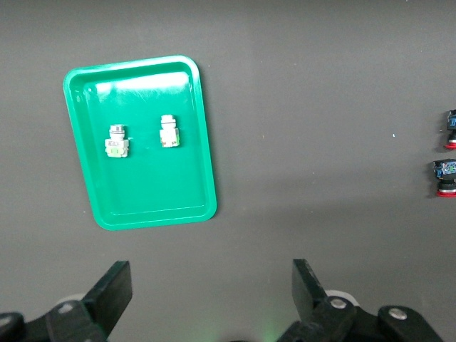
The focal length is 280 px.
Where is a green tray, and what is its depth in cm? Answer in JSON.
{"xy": [160, 185], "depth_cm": 59.2}
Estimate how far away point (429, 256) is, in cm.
62.4
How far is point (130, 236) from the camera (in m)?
0.622
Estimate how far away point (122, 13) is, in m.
0.520
